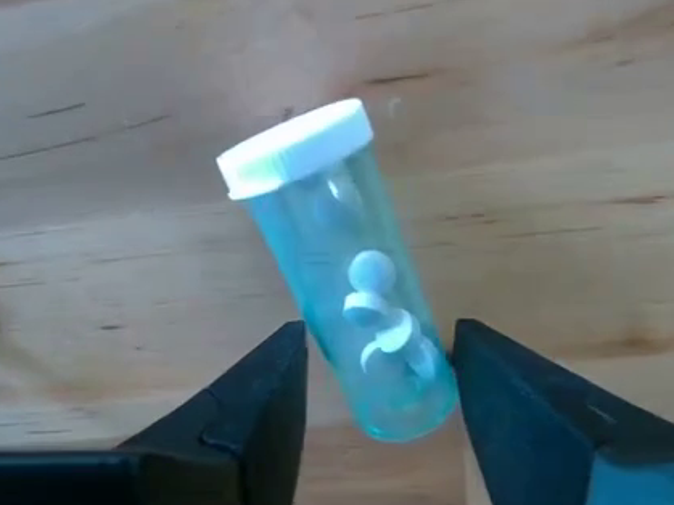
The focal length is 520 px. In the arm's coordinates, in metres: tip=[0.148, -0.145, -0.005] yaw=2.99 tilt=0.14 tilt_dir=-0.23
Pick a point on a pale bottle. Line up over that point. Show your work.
Pale bottle: at (346, 275)
Spot straight below the gripper: (391, 340)
Gap right in the image ≈ -0.008 m
Gap up in the image ≈ 0.019 m
Image right, in the arm's axes = (cos(yaw), sin(yaw)) = (cos(2.99), sin(2.99)) = (-0.989, 0.151)
Image up, in the arm's axes = (-sin(yaw), cos(yaw)) = (-0.151, -0.989)
Move = gap right * image right + gap up * image up = -0.008 * (-0.989, 0.151) + 0.019 * (-0.151, -0.989) = (0.005, -0.020) m
Goal = tip + move = (0.148, -0.145) + (0.005, -0.020) = (0.153, -0.165) m
Length of the move = sqrt(0.005^2 + (-0.020)^2) = 0.021 m
Already lined up (within 0.02 m)? 0.021 >= 0.02, so no
